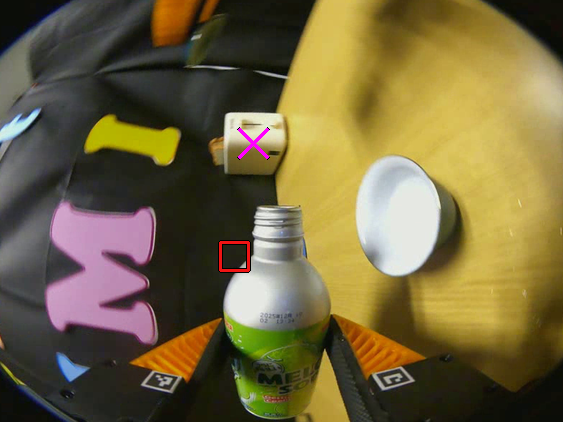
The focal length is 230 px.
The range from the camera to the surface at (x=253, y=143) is 512 millimeters.
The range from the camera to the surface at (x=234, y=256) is 522 millimeters.
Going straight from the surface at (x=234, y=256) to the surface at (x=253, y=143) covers 306 millimeters.
